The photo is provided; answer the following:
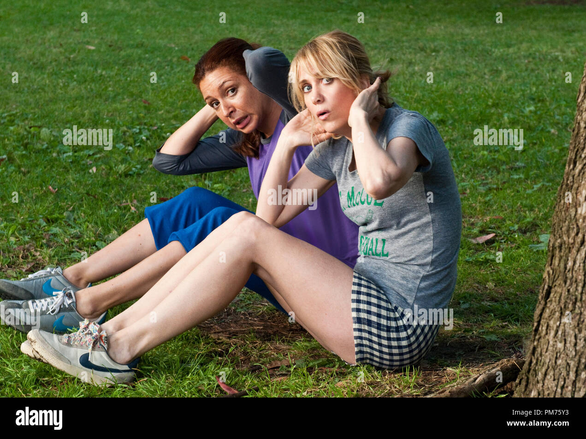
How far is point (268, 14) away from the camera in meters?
17.9

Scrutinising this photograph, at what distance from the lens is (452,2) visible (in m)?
21.9

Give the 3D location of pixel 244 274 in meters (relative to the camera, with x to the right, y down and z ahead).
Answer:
(-0.21, 0.23, 2.68)

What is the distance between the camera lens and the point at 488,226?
4.91 m

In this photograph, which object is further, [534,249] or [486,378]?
[534,249]

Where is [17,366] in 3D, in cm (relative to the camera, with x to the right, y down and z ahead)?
(-126, 67, 291)

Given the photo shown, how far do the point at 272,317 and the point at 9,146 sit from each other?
4298 mm

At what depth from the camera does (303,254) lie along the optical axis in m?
2.65

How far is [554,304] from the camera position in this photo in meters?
2.14

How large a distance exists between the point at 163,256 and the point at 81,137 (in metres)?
4.62

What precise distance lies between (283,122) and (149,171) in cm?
306

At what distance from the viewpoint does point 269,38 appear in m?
14.2

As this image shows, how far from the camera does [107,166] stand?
6.21 m

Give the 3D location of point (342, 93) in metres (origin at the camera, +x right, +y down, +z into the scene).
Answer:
(0.21, -0.53, 2.67)

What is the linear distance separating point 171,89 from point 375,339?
762cm

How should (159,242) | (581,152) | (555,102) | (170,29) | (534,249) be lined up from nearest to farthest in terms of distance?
(581,152) < (159,242) < (534,249) < (555,102) < (170,29)

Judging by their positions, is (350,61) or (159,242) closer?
(350,61)

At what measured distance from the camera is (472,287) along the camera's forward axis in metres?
3.98

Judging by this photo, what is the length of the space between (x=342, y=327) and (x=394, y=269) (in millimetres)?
323

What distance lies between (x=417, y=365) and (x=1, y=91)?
27.1ft

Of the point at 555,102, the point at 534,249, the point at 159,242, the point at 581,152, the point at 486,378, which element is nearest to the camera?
the point at 581,152

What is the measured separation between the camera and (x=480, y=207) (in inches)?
206

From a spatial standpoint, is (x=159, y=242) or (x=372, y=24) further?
(x=372, y=24)
